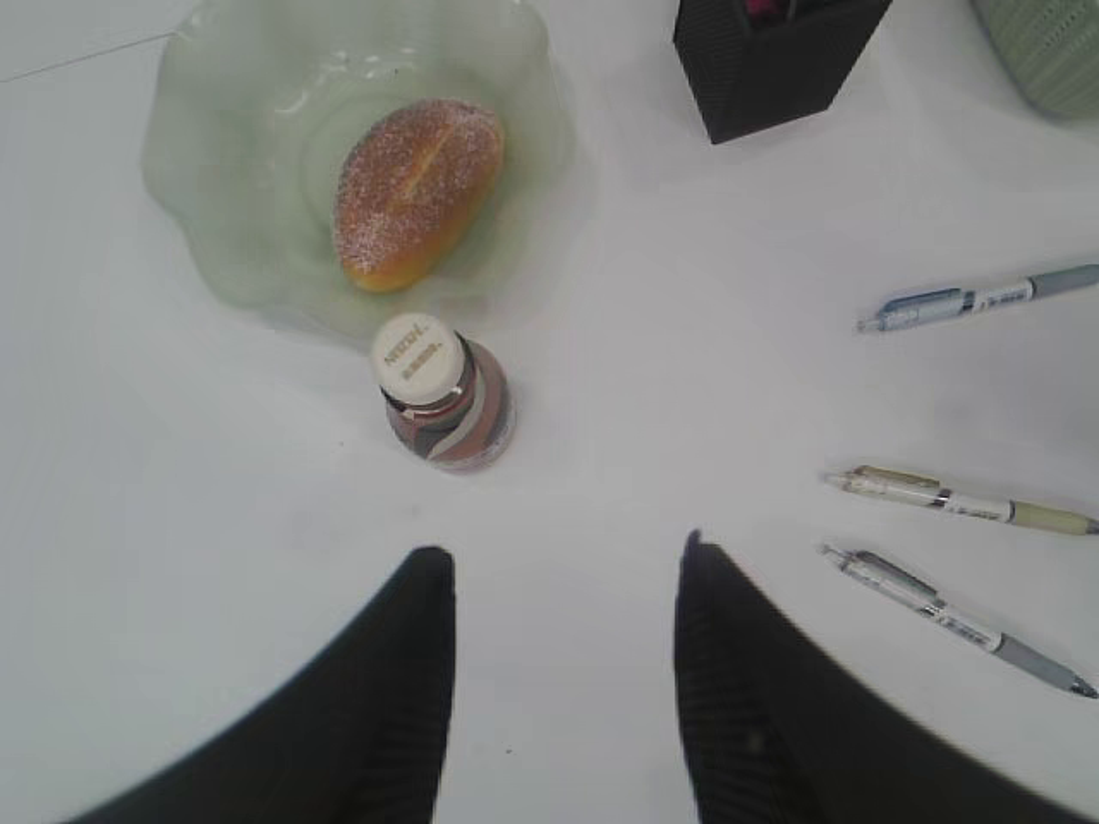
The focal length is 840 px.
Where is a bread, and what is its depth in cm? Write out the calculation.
Position in the image: (418, 179)
Endpoints: (354, 280), (462, 103)
Apparent size = √((462 − 354)² + (280 − 103)²) = 207 px
Physical size ≈ 10.8 cm
Distance = focal length × physical size ÷ apparent size = 840 × 10.8 ÷ 207 = 43.8 cm
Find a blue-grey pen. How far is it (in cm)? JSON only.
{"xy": [945, 304], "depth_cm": 45.6}
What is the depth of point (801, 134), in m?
0.484
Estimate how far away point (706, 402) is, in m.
0.456
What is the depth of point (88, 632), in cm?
44.1
